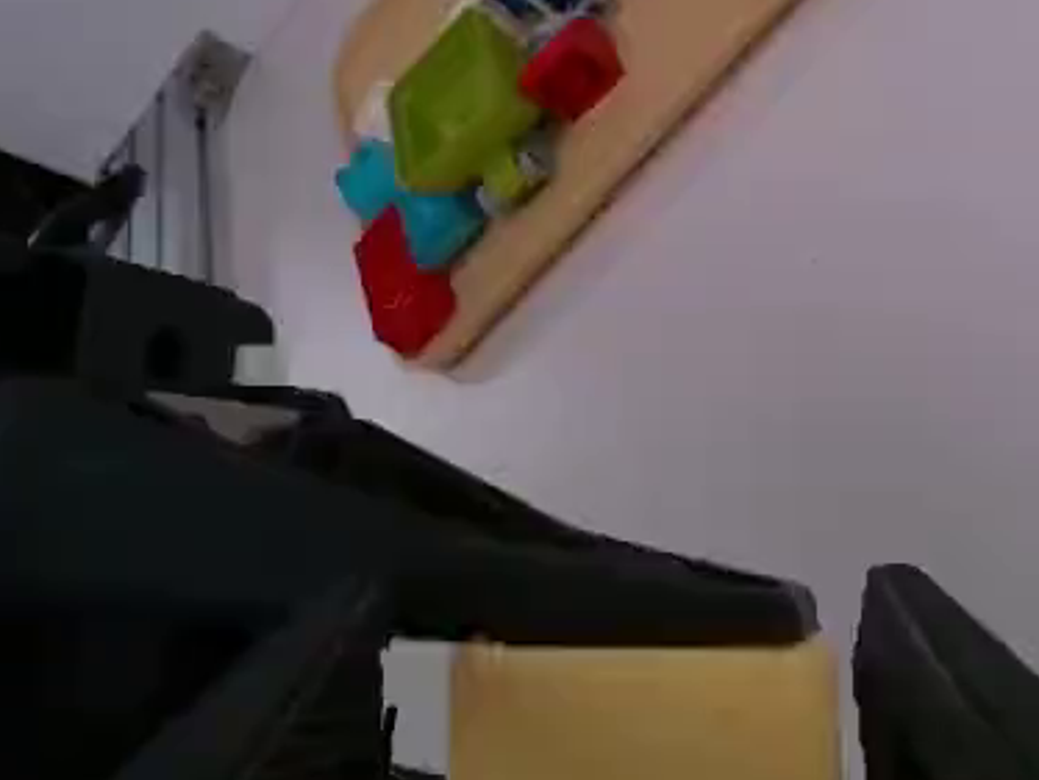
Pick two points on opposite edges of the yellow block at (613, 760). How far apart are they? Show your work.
Physical size ≈ 3.3 cm
Endpoints: (448, 760), (837, 760)
Size in the image = 837 - 448 = 389 px
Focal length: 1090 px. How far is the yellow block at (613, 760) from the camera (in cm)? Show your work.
Distance = focal length × physical size / size in the image = 1090 × 3.3 / 389 = 9.2 cm
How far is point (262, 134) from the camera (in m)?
0.718
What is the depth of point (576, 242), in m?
0.440
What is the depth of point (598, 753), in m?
0.091
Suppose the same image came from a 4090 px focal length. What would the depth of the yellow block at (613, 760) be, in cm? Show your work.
Distance = focal length × physical size / size in the image = 4090 × 3.3 / 389 = 34.7 cm
